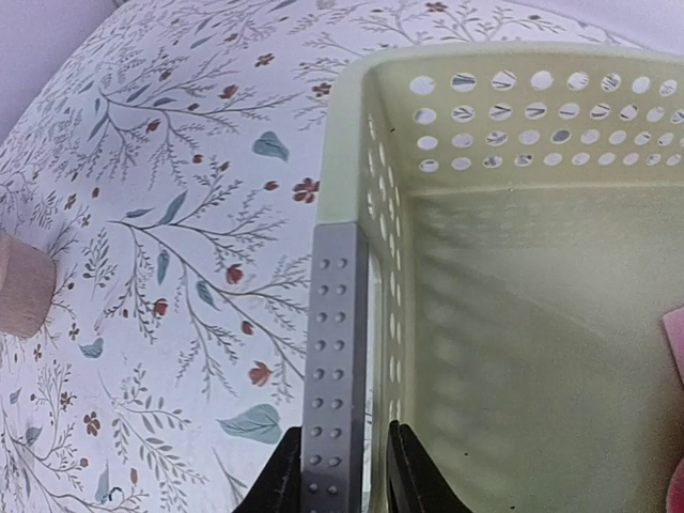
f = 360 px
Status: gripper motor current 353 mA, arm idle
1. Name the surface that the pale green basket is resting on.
A white floral-patterned cloth
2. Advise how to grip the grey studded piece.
Close the black fingers gently on its two long sides so that it isn't bent or knocked away.
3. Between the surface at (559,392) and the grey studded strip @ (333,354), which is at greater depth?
The surface at (559,392) lies farther out.
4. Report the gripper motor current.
353 mA
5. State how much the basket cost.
Can't tell from the photo
